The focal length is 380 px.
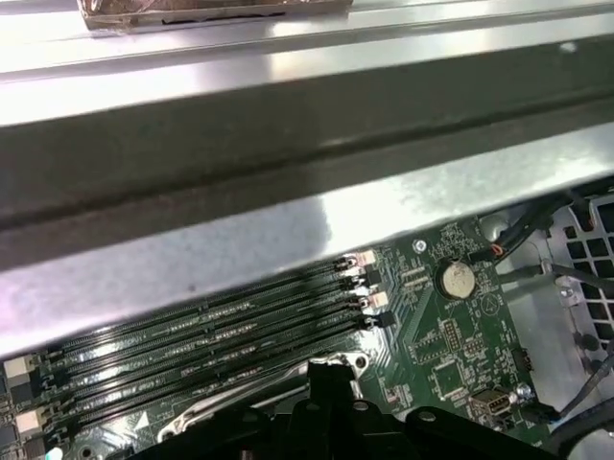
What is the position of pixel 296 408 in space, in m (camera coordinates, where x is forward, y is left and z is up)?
(0.112, 0.003, -0.051)

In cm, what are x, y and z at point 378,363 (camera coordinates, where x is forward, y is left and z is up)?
(19.5, -3.8, -6.6)

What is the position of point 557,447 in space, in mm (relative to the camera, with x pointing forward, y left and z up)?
(220, -148, -124)

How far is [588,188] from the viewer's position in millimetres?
224

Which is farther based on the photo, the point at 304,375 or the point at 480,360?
the point at 480,360

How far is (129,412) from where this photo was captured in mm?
164

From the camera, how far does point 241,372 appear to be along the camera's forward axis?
0.176 m

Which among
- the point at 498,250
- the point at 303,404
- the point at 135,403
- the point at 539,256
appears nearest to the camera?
the point at 303,404

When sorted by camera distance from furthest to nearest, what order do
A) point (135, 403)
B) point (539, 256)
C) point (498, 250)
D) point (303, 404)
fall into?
point (539, 256) → point (498, 250) → point (135, 403) → point (303, 404)

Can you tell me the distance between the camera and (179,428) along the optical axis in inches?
6.53

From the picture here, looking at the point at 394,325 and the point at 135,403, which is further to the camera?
the point at 394,325

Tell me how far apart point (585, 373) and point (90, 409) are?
0.284 m

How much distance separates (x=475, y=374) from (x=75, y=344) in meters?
0.200

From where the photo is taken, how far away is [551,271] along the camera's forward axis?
0.243m

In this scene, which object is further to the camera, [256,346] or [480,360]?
[480,360]

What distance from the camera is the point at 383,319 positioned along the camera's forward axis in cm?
18.0

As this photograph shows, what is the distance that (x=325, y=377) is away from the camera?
14.2 cm

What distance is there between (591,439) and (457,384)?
0.111 metres

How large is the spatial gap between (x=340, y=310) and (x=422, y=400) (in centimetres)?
6.6

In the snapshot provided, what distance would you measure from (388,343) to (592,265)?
5.62 inches

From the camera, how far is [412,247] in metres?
0.209

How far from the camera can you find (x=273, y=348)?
0.181 meters

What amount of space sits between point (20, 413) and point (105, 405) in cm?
3.0
